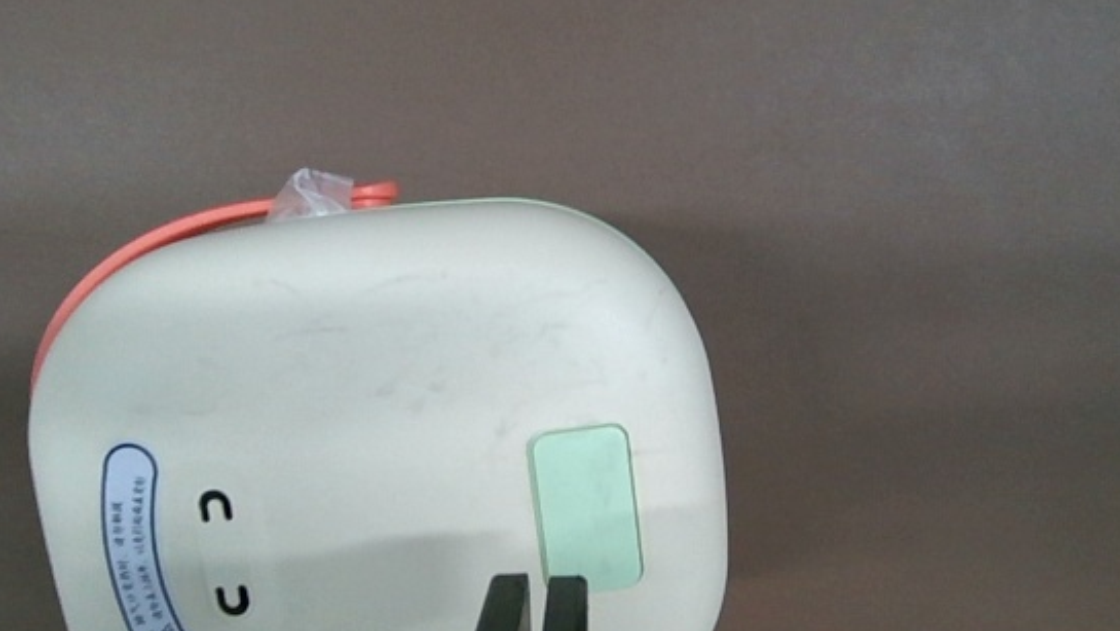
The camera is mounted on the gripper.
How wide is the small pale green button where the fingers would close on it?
2.5 cm
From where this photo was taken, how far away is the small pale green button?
20.0 cm
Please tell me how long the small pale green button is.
4.2 cm
